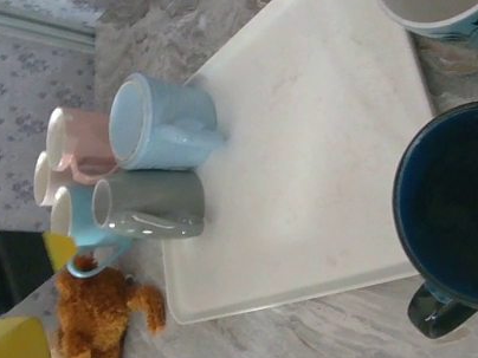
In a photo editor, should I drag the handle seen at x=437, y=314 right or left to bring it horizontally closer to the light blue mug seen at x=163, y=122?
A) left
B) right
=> A
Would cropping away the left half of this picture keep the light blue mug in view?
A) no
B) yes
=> A
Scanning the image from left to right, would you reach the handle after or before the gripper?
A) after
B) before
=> A
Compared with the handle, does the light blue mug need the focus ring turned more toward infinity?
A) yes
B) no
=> A
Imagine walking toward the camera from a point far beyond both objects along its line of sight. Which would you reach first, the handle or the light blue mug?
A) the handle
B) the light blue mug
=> B
